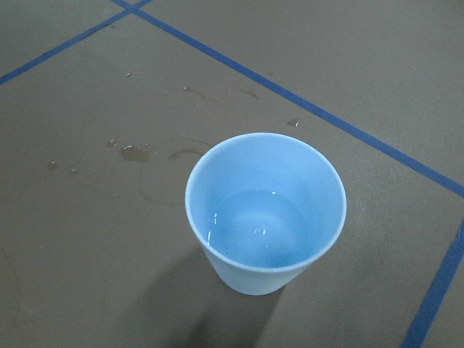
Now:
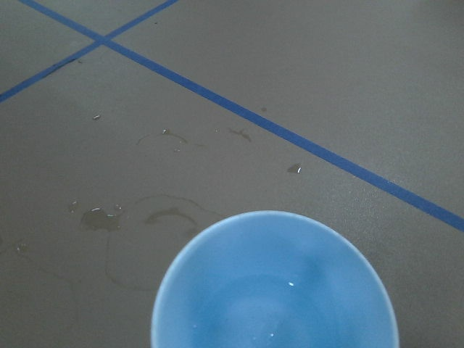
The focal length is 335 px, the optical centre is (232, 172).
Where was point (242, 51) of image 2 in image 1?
[254, 22]
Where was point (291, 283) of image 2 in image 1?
[280, 196]
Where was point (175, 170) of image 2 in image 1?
[193, 119]
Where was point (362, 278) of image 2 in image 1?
[328, 178]
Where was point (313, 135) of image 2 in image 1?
[310, 97]
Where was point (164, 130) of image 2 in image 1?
[185, 87]
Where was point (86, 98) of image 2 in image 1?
[119, 58]
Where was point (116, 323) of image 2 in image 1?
[147, 227]
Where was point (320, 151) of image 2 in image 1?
[315, 110]
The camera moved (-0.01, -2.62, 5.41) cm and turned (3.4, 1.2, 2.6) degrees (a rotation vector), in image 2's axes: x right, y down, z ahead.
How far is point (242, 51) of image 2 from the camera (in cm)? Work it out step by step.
Match in image 1: (254, 22)
Lens distortion: small
Corrected for the turn = (254, 22) rotated by (-3.4, -1.2, -2.6) degrees = (240, 45)
Disparity in y = 45 - 51 = -6 px, too small to triangulate
Depth ≈ 33.3 cm
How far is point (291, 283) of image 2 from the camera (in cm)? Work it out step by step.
Match in image 1: (280, 196)
Lens distortion: small
Corrected for the turn = (280, 196) rotated by (-3.4, -1.2, -2.6) degrees = (275, 214)
Disparity in y = 214 - 283 = -69 px
Pixels from centre = 214 - 172 = 42 px
Depth = (focal length · move down - pixels from centre · move ahead) / disparity = (335 · (-2.62) - 42 · 5.41) / (-69) = (-877.7 - 227.22) / (-69) = -1104.92 / (-69) = 16.0 cm
